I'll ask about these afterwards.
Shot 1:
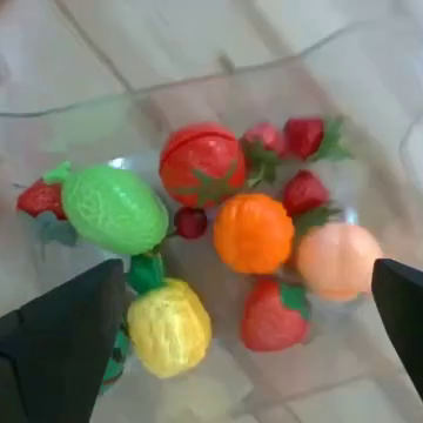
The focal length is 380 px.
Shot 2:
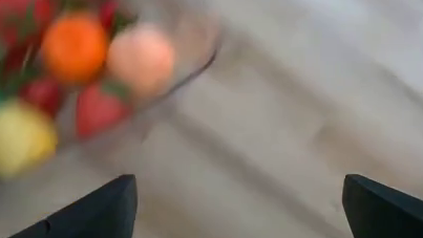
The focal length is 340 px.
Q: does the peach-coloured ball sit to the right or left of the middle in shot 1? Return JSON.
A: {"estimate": "right"}
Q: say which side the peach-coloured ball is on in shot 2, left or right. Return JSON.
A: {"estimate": "left"}
